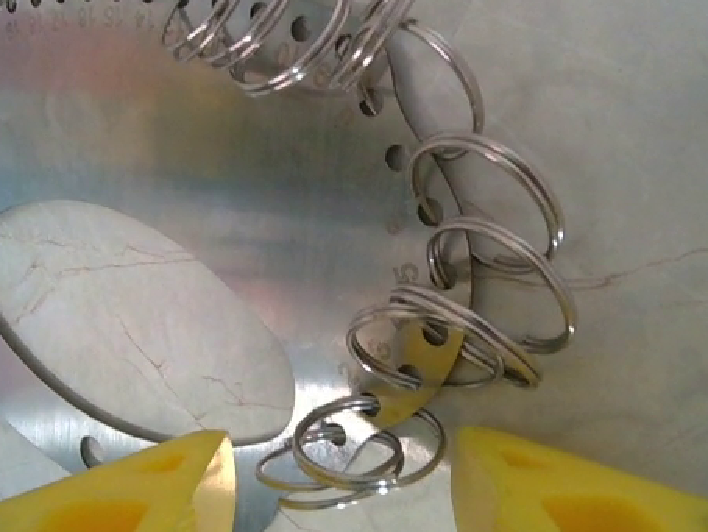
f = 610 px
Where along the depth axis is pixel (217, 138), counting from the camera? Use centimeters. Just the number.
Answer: 11.3
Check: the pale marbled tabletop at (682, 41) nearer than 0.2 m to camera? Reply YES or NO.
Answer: YES.
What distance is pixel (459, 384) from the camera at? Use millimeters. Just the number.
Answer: 96
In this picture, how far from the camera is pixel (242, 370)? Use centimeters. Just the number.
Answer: 12.0
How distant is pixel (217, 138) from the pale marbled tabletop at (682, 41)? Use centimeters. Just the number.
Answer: 7.6
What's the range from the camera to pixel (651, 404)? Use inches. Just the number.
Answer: 3.2
